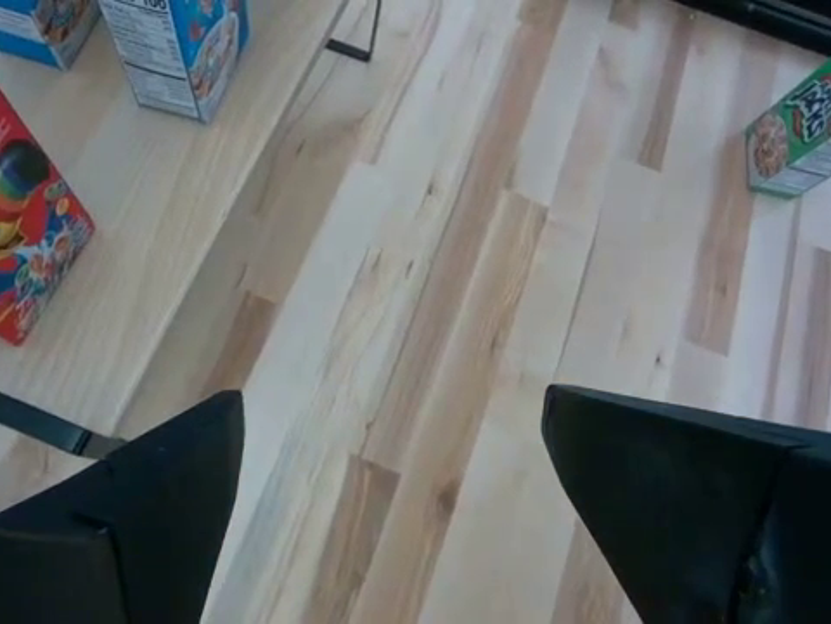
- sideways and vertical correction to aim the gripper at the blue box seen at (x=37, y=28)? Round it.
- 17cm left; 10cm up
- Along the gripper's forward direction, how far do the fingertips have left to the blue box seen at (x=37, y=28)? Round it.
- 23cm
